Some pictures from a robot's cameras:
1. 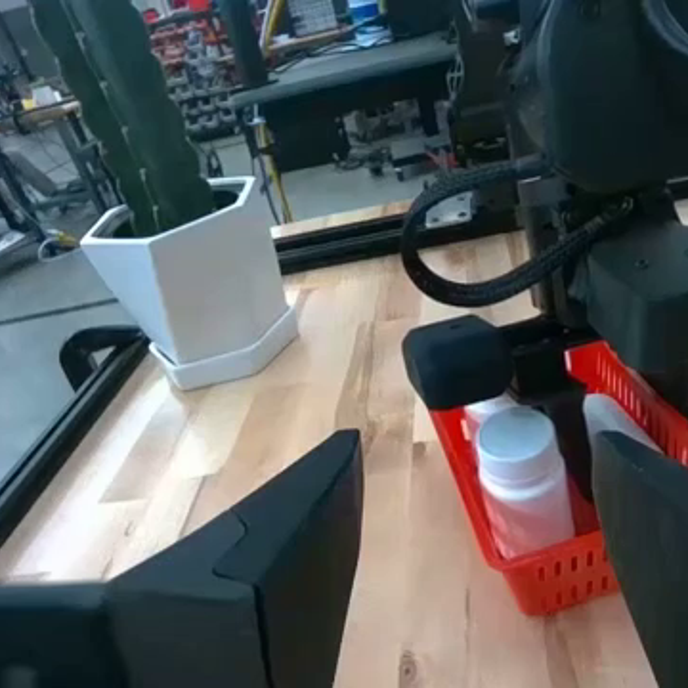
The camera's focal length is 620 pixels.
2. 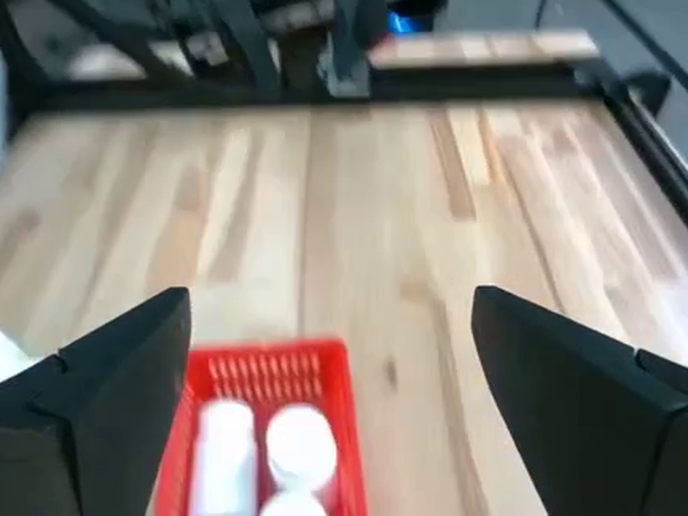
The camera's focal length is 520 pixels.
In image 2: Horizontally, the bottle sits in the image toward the left.
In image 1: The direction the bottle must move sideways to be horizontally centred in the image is left.
